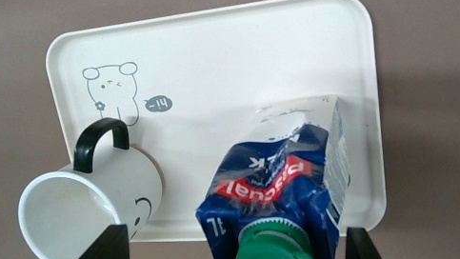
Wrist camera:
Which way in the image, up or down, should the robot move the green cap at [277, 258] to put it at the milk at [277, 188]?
up
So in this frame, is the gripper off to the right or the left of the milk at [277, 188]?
left
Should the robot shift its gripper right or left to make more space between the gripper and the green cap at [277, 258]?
left
